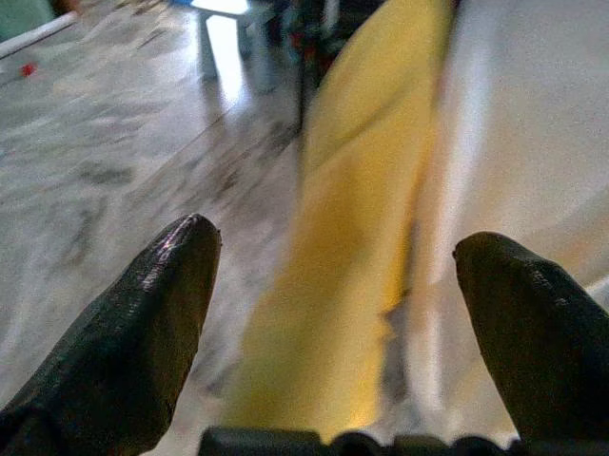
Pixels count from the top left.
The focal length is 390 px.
Find the depth of pixel (x=258, y=229). (Unit: cm) Round it. Tell me briefly. Estimated at 103cm.
Find the depth of pixel (x=206, y=285). (Unit: cm) Round it. Tell me briefly. Estimated at 9cm.
Find the depth of pixel (x=64, y=301). (Unit: cm) Round it. Tell me briefly. Estimated at 91cm.
